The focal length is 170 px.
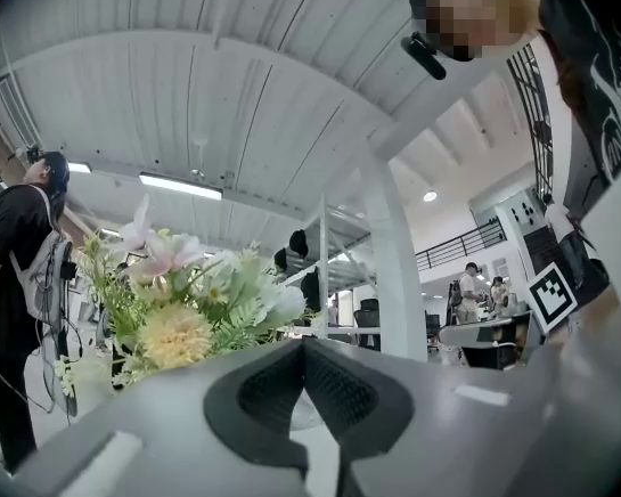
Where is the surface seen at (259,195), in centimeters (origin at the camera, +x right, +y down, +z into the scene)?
(-82.8, -86.9, 266.9)

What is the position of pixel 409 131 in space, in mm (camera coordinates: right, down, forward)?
(963, -1134, 1368)

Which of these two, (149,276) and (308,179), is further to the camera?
(308,179)

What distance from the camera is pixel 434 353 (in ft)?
10.892

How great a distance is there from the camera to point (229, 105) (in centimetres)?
136.4

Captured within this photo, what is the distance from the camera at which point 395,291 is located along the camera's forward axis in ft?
3.410

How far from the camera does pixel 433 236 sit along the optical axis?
6.070 m

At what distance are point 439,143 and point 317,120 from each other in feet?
13.779

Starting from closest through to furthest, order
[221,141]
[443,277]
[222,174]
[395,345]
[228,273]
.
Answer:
[228,273] < [395,345] < [221,141] < [222,174] < [443,277]

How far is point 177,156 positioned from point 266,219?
6.121ft

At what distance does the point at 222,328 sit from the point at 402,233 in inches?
54.12

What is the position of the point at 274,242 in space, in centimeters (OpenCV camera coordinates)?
(-89.3, -15.7, 414.1)

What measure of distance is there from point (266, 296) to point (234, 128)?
2.152m

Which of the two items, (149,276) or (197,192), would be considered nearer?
(149,276)

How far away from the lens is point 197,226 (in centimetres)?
344.6

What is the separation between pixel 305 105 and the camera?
1.440m

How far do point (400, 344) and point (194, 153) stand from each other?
290.2cm

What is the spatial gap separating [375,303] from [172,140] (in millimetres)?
3540

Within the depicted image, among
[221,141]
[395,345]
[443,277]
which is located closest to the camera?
[395,345]

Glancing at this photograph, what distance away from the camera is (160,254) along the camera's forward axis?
0.120 m

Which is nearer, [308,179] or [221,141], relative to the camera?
[221,141]

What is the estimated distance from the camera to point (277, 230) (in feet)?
12.085

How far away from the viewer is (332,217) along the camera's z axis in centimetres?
138.0
